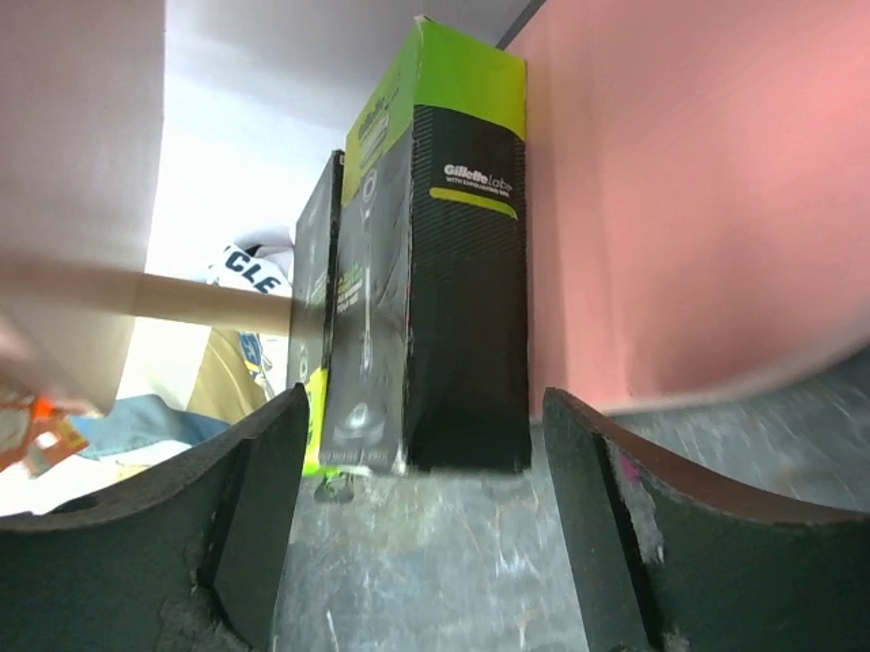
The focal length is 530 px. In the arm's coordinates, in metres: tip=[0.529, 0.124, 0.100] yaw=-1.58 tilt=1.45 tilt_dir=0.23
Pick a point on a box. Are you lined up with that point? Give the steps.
Box: at (430, 367)
Where the gripper would land if lowered vertically: (585, 425)
Error right in the picture ≈ -0.023 m
Error up in the picture ≈ 0.021 m
Picture right, in the arm's axes = (cos(yaw), sin(yaw)) = (cos(-1.58), sin(-1.58)) = (-0.009, -1.000)
Picture up, in the arm's axes = (-sin(yaw), cos(yaw)) = (1.000, -0.009)
Move = error right × picture right + error up × picture up = -0.023 × (-0.009, -1.000) + 0.021 × (1.000, -0.009) = (0.021, 0.023) m
Goal = tip + move = (0.529, 0.124) + (0.021, 0.023) = (0.550, 0.147) m
Length of the move = √(0.021² + 0.023²) = 0.031 m
Lined up (within 0.02 m)? 0.031 ≥ 0.02, so no
